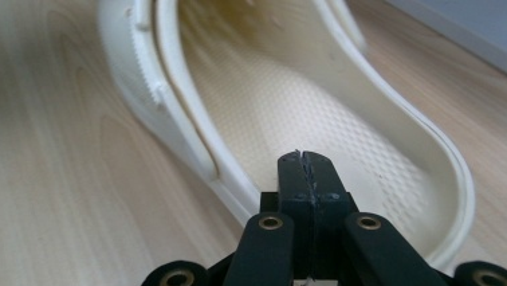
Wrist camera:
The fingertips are 5 cm off the work surface.
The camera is 16 cm above the work surface.
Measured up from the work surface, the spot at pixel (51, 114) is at 0 cm.
